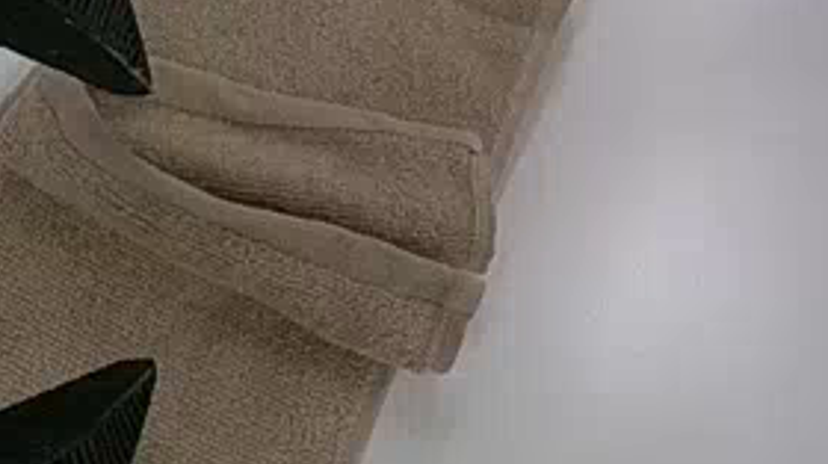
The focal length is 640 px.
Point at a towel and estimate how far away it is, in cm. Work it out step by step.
Pixel: (229, 229)
Endpoints: (34, 76), (461, 342)
Size in pixels = √((461 − 34)² + (342 − 76)²) = 503 px
Real size ≈ 16.6 cm
Distance = focal length × real size ÷ size in pixels = 640 × 16.6 ÷ 503 = 21.1 cm
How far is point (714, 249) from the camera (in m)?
0.317
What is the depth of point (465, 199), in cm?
24.6
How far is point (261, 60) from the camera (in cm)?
25.0
